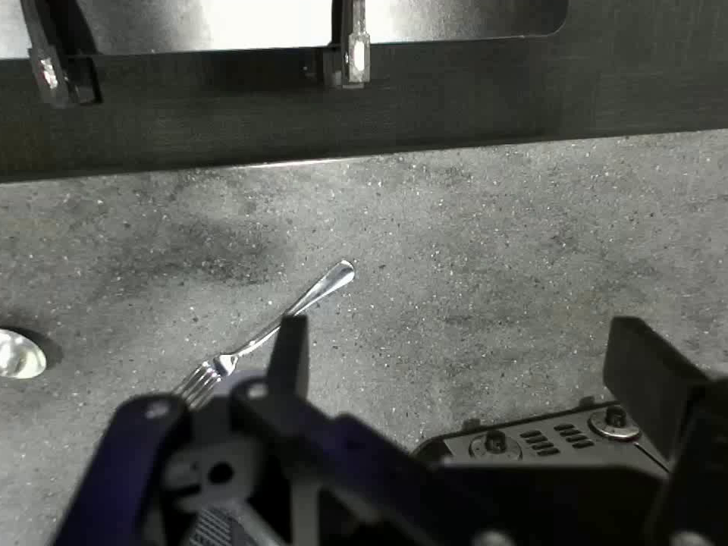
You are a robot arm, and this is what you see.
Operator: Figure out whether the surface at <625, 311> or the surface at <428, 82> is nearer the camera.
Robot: surface at <625, 311>
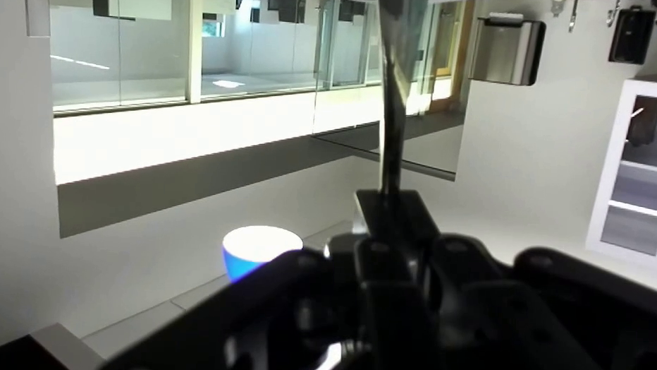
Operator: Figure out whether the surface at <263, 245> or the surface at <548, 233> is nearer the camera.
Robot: surface at <263, 245>
